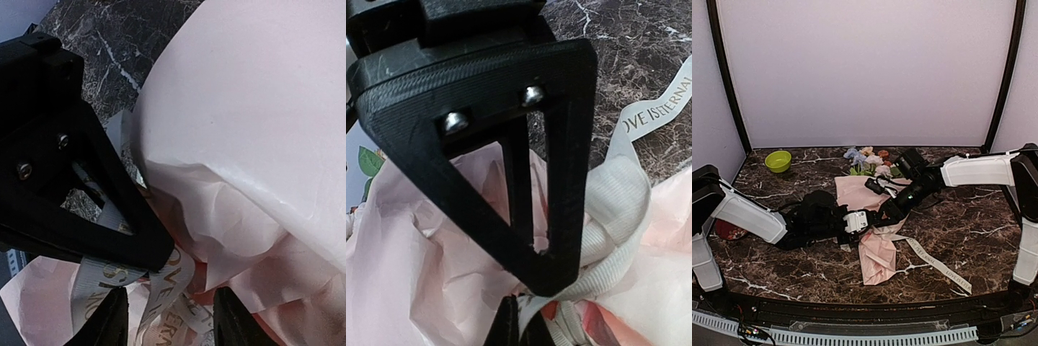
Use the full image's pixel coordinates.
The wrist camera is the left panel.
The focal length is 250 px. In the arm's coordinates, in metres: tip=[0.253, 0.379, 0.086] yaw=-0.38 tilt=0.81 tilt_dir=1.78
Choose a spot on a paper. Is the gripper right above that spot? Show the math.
Paper: pixel (291, 109)
Going straight down, the gripper lands at: (182, 292)
Gap right in the picture ≈ 0.052 m
Gap up in the picture ≈ 0.061 m
Picture right, in the arm's axes = (cos(yaw), sin(yaw)) = (cos(-0.38), sin(-0.38)) = (0.929, -0.371)
Picture up, in the arm's axes = (-sin(yaw), cos(yaw)) = (0.371, 0.929)
Move = gap right × picture right + gap up × picture up = 0.052 × (0.929, -0.371) + 0.061 × (0.371, 0.929) = (0.071, 0.037) m
Goal = tip + move = (0.253, 0.379) + (0.071, 0.037) = (0.324, 0.416) m
Distance to move = √(0.071² + 0.037²) = 0.080 m
Lined up (within 0.02 m)? 0.080 ≥ 0.02, so no
